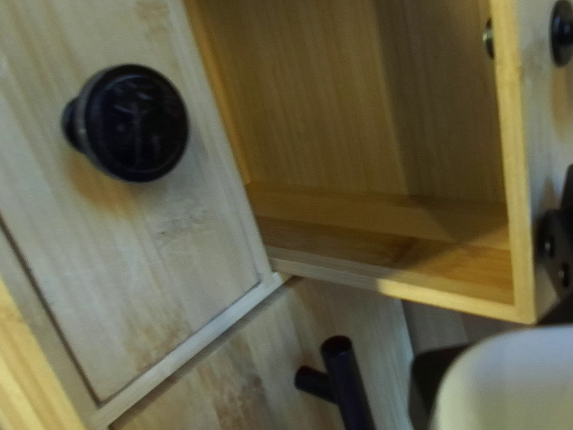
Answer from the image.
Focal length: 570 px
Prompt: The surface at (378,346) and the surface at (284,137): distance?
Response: 11.3 cm

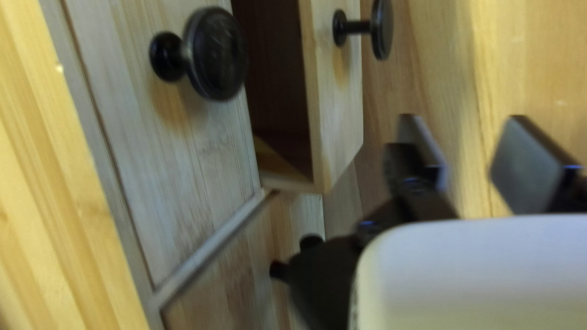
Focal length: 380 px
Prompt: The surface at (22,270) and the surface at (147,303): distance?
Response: 6.6 cm

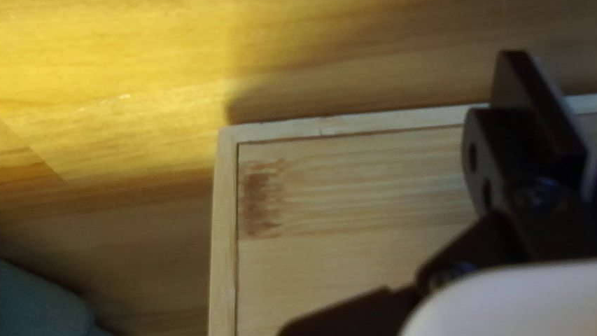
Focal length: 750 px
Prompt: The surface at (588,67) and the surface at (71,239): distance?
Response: 19.0 cm

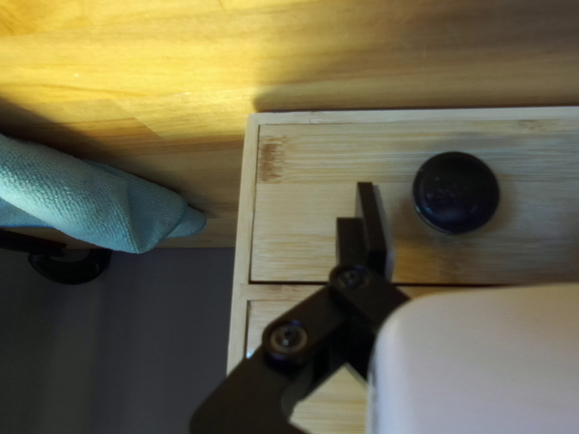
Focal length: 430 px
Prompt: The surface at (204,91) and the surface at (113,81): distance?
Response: 3.7 cm

